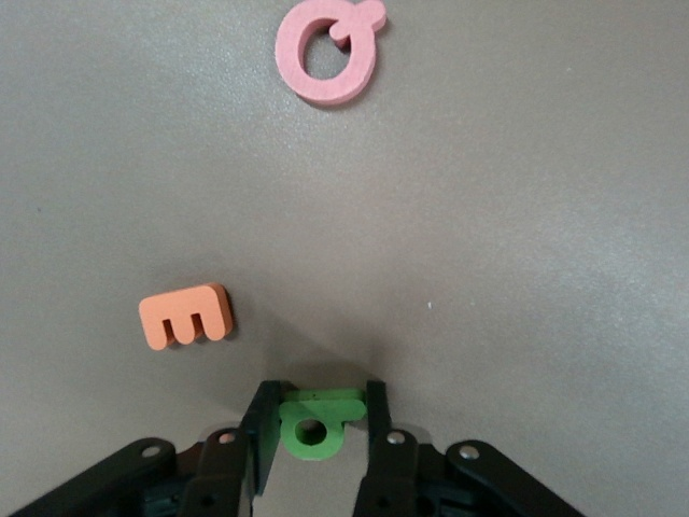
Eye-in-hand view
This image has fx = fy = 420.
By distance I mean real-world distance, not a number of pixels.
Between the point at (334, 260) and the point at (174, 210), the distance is 0.063 m.
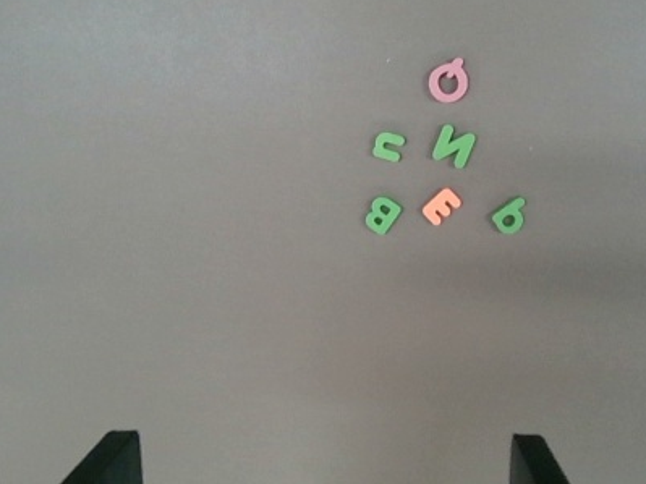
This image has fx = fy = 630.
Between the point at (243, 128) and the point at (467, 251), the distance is 0.230 m.
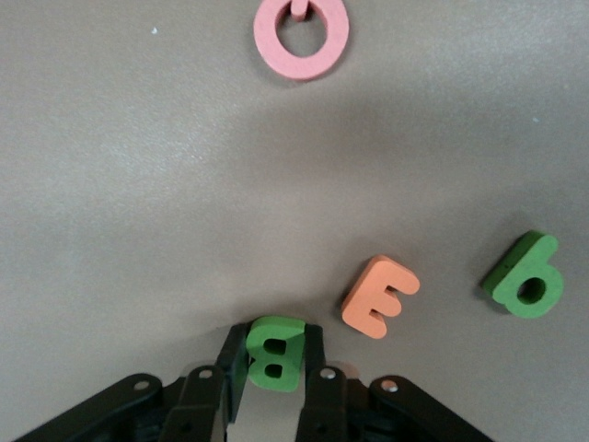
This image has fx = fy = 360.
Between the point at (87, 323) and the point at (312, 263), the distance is 0.106 m.
